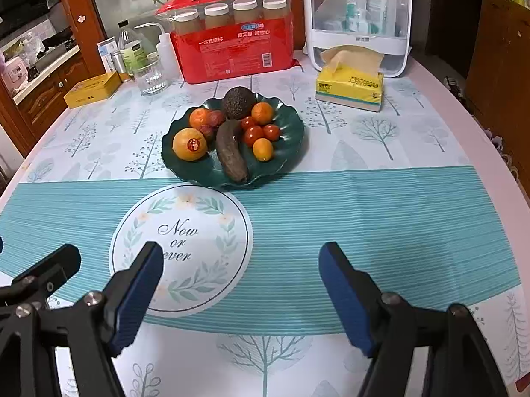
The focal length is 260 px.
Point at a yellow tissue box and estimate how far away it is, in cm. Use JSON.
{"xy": [95, 89], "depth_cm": 67.1}
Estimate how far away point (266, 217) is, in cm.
33.9
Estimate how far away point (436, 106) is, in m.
0.453
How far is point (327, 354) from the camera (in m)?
0.210
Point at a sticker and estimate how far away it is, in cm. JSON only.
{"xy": [202, 232], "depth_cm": 33.7}
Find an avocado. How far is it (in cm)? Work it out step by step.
Position in the image: (238, 100)
Edges: (222, 102), (255, 102)
Apparent span = 255 - 222 = 33 px
Physical span ≈ 6.0 cm
Depth = focal length * physical span / apparent span = 260 * 6.0 / 33 = 47.3 cm
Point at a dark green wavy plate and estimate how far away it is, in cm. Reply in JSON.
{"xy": [205, 172], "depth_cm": 40.3}
